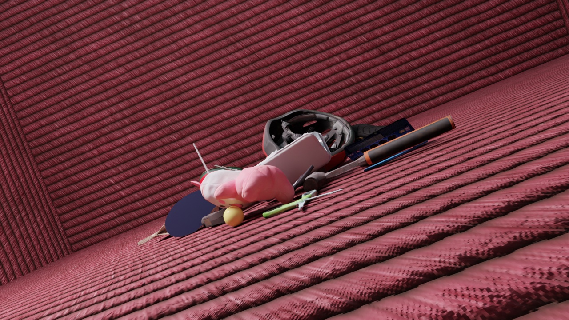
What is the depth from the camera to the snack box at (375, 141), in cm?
91.0
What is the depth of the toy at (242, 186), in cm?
84.8
